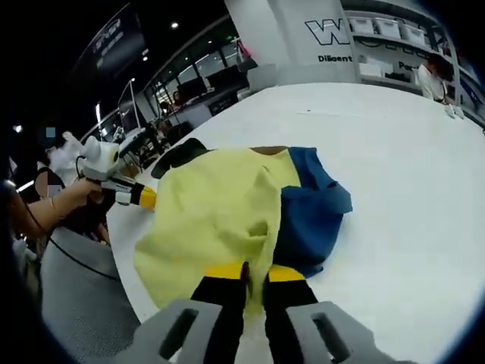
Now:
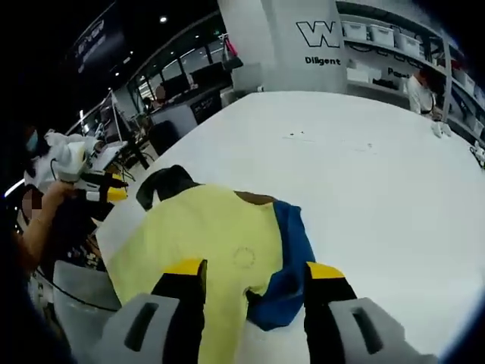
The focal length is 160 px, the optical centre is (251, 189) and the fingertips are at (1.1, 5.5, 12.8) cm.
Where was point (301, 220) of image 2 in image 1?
[318, 158]
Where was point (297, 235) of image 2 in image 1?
[314, 171]
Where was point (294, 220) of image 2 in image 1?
[311, 159]
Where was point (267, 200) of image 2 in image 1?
[282, 149]
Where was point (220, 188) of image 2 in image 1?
[235, 149]
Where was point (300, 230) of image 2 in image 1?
[317, 166]
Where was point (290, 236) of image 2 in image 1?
[307, 173]
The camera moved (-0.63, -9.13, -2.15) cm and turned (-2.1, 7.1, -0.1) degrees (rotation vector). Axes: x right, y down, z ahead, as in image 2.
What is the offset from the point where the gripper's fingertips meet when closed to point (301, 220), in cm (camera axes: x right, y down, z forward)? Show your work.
Same point in image 1: (318, 158)
Lens distortion: small
Without the rotation = (318, 158) rotated by (2.1, -7.1, 0.1) degrees = (296, 153)
Disparity in y = 153 - 220 = -67 px
Pixels from centre = 153 - 189 = -36 px
Depth = (focal length · move down - pixels from centre · move ahead) / disparity = (160 · (-9.13) - (-36) · (-2.15)) / (-67) = (-1460.8 - 77.4) / (-67) = -1538.2 / (-67) = 23.0 cm
Right of the camera ≈ 7.6 cm
Down from the camera ≈ 4.6 cm
Offset = (right, down, depth) - fingertips = (7.6, 4.6, 23.0) - (1.1, 5.5, 12.8) = (6.5, -0.9, 10.2) cm
Is that point where the fingertips would close? no
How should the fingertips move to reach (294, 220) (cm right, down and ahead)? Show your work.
Same point in image 1: (311, 159)
Lens distortion: small
Without the rotation = (311, 159) rotated by (2.1, -7.1, 0.1) degrees = (290, 154)
Disparity in y = 154 - 220 = -66 px
Pixels from centre = 154 - 189 = -35 px
Depth = (focal length · move down - pixels from centre · move ahead) / disparity = (160 · (-9.13) - (-35) · (-2.15)) / (-66) = (-1460.8 - 75.25) / (-66) = -1536.05 / (-66) = 23.3 cm
Right of the camera ≈ 6.5 cm
Down from the camera ≈ 4.6 cm
Offset = (right, down, depth) - fingertips = (6.5, 4.6, 23.3) - (1.1, 5.5, 12.8) = (5.4, -0.9, 10.5) cm
Is that point where the fingertips would close? no
